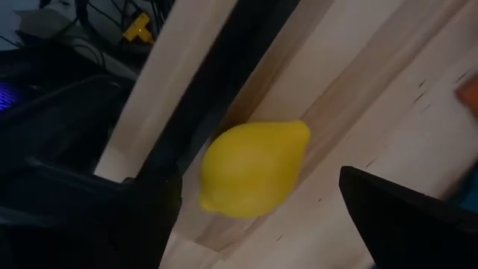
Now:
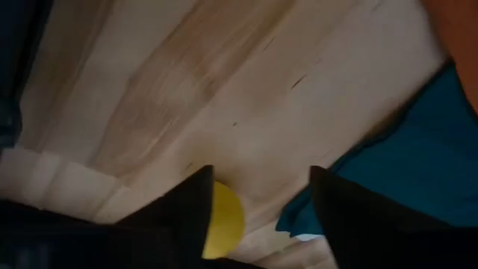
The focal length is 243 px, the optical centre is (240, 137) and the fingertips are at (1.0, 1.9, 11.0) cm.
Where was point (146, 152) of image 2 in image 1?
[245, 229]
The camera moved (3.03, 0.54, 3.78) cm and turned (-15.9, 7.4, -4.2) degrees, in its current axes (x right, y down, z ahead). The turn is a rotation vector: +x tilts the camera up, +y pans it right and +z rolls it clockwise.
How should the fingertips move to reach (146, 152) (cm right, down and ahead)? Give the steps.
Match in image 1: (245, 229)
Lens distortion: small
Without the rotation = (245, 229) rotated by (15.9, -7.4, 4.2) degrees = (210, 157)
Parallax in x = 210 - 146 = 64 px
Pixels from centre = 210 - 240 = -30 px
Depth = (focal length · move right - pixels from centre · move ahead) / parallax = (243 · 3.03 - (-30) · 3.78) / 64 = (736.29 - (-113.4)) / 64 = 849.69 / 64 = 13.3 cm
Right of the camera = (x - centre x) · depth / focal length = (146 - 240) · 13.3 / 243 = -5.1 cm
Down from the camera = (y - centre y) · depth / focal length = (152 - 137) · 13.3 / 243 = 0.8 cm
From the fingertips = (right, down, depth) - fingertips = (-5.1, 0.8, 13.3) - (1.0, 1.9, 11.0) = (-6.1, -1.1, 2.3) cm
Is that point where the fingertips would close? no
